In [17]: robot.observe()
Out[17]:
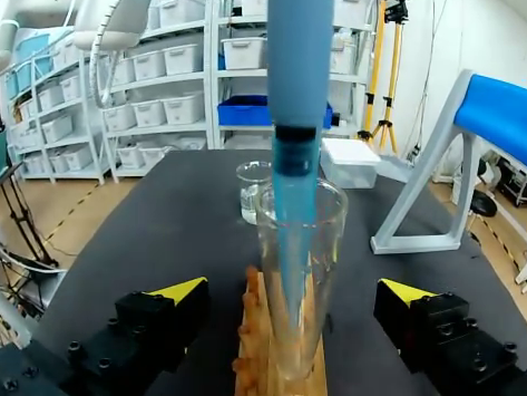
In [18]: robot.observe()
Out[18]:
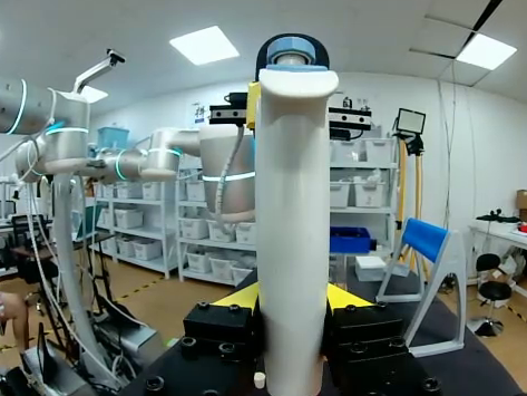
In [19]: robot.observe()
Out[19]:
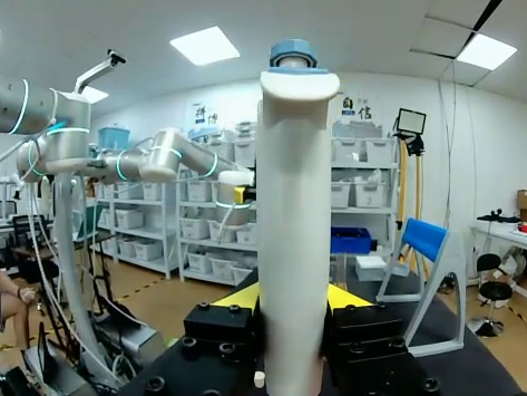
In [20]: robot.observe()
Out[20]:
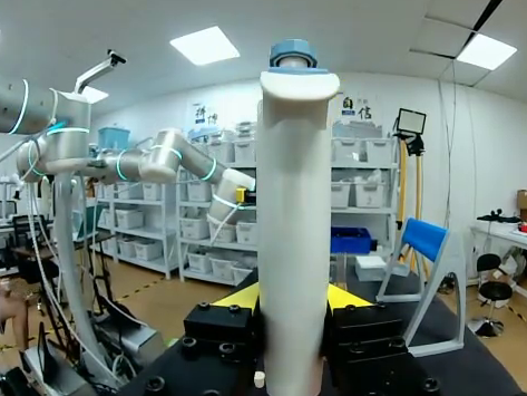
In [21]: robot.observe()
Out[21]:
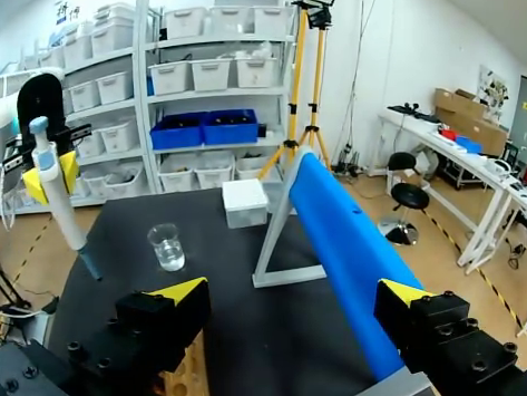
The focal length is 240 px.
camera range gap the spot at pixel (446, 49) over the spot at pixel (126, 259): 147.6 cm
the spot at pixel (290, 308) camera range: 39.0 cm
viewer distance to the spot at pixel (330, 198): 22.4 cm
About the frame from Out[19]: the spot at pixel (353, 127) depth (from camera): 252.4 cm
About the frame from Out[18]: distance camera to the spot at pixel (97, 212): 152.5 cm
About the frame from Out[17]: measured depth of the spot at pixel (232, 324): 22.7 cm
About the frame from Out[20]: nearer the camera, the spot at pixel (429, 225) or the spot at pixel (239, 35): the spot at pixel (429, 225)
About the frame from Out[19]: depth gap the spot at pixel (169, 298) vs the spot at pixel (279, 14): 53.4 cm
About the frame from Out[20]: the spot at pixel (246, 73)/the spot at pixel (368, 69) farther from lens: the spot at pixel (246, 73)
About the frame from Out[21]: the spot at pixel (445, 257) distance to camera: 140.7 cm
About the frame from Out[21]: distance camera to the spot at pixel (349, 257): 17.7 cm
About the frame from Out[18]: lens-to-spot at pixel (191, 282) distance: 259.9 cm
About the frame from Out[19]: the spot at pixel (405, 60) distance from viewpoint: 198.2 cm
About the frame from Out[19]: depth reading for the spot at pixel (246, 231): 237.5 cm
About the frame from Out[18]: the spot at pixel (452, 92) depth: 210.0 cm
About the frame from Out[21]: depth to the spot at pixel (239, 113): 213.1 cm
